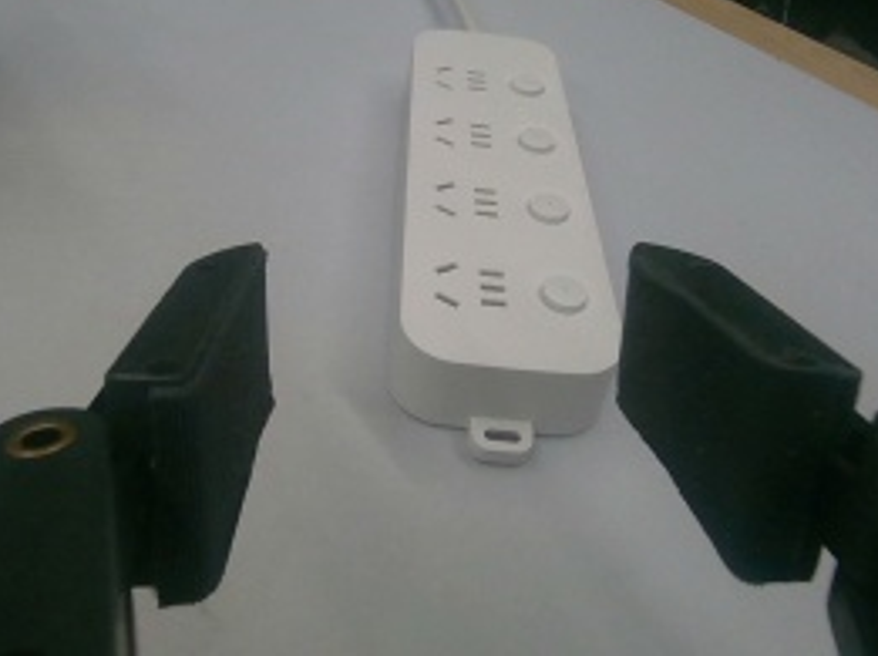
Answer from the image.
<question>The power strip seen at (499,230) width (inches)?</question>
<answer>2.6</answer>
